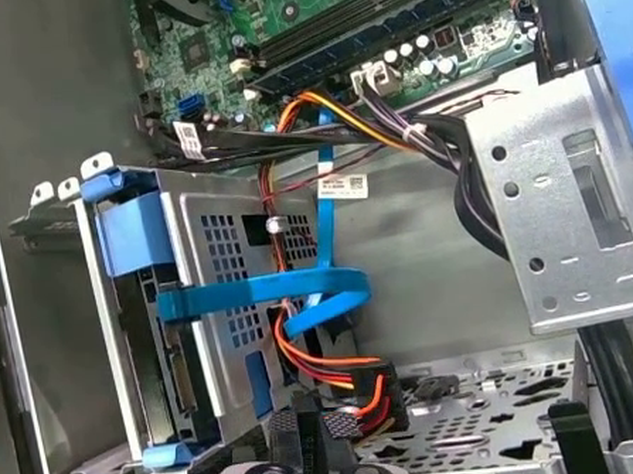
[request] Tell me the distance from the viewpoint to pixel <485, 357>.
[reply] That's 31.4cm.
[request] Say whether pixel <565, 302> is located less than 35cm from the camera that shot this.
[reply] Yes.
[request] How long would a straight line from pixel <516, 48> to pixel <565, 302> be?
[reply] Somewhere around 18.3cm.
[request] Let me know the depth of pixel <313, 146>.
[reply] Roughly 27.9cm from the viewpoint.
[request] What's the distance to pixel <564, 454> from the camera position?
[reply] Roughly 14.1cm from the viewpoint.
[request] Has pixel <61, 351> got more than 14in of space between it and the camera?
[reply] No.
